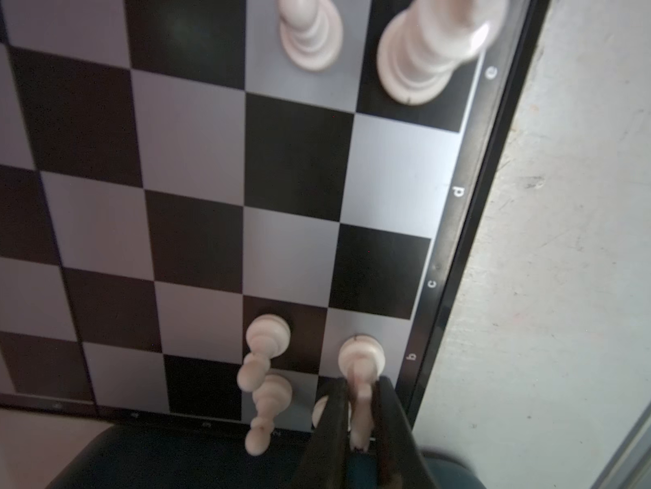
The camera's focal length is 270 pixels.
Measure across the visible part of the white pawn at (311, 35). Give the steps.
Real size ≈ 1.6 cm
Edge pixels: (280, 35), (342, 35)
Size in the image = 342 - 280 = 62 px
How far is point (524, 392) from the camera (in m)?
0.14
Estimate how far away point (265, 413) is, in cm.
10.5
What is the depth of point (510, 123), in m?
0.08
